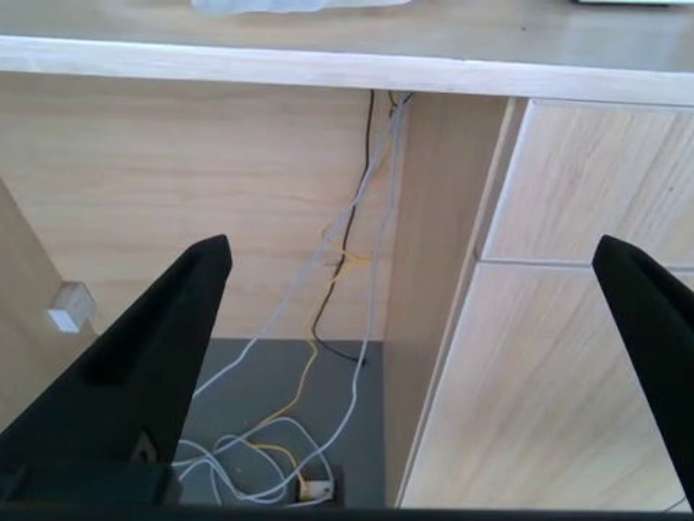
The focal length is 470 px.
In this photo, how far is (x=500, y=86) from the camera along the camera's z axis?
245 mm

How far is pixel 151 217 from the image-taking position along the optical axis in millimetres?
989

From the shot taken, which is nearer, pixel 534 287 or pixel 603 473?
pixel 534 287

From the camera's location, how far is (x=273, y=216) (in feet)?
3.173

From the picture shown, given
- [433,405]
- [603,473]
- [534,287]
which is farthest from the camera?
[603,473]

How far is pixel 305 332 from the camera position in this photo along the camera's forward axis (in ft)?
3.997

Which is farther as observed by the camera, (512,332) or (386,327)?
(386,327)

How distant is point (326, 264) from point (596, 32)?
0.806m

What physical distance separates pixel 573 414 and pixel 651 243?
10.28 inches

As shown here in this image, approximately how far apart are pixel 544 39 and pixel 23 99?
852 mm

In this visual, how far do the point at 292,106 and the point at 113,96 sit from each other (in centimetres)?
28.7

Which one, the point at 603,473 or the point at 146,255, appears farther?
the point at 146,255

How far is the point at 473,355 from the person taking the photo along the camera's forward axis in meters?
0.426

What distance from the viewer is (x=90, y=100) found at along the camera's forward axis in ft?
2.689

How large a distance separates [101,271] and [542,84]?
1073mm

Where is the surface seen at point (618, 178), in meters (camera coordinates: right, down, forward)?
(0.166, -0.050, 0.283)

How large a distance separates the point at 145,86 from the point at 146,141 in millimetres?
102

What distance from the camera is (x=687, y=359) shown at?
0.088 metres

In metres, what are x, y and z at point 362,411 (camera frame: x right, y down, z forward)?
(0.039, 0.353, 1.113)

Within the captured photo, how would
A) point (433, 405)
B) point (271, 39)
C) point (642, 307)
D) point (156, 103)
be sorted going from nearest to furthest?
1. point (642, 307)
2. point (271, 39)
3. point (433, 405)
4. point (156, 103)

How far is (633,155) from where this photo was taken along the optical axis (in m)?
0.271

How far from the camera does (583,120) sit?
25.7 cm

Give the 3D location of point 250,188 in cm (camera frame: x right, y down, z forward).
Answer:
(-17.6, -13.2, 92.6)
